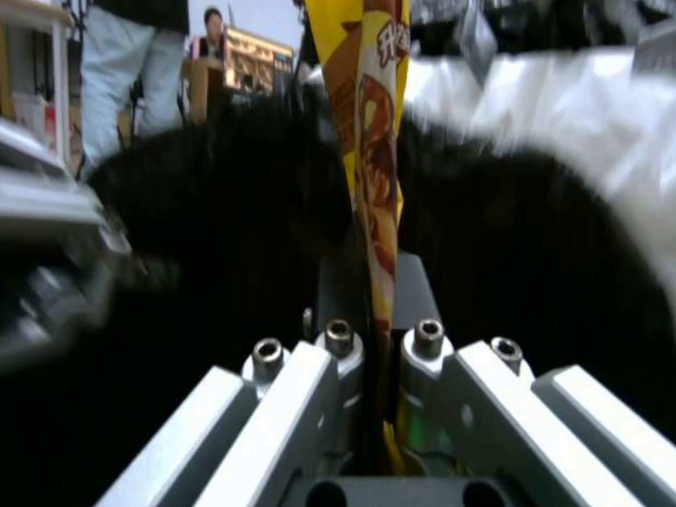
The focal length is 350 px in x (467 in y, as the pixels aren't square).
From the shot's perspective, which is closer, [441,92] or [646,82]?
[646,82]

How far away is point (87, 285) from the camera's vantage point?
0.347 ft

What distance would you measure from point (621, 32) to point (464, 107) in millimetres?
175

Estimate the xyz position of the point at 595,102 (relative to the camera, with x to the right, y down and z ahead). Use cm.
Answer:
(26.6, -11.7, 35.7)

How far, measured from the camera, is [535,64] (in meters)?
0.422

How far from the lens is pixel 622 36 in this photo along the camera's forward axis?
15.17 inches

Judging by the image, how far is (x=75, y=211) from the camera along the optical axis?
99 millimetres

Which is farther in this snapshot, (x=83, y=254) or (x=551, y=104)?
(x=551, y=104)

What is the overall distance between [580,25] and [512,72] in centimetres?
7.7

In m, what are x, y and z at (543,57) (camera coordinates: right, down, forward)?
(0.249, -0.178, 0.419)

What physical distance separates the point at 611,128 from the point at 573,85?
0.196 ft

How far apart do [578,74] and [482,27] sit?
0.142 m

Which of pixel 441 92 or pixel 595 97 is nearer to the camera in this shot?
pixel 595 97

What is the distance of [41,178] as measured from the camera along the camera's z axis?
97 mm

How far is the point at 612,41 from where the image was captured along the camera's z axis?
15.31 inches

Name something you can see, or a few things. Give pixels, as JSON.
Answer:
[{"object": "wrapper", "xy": [372, 175]}]

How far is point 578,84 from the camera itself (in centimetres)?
37.5

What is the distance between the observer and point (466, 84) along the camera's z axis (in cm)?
49.6
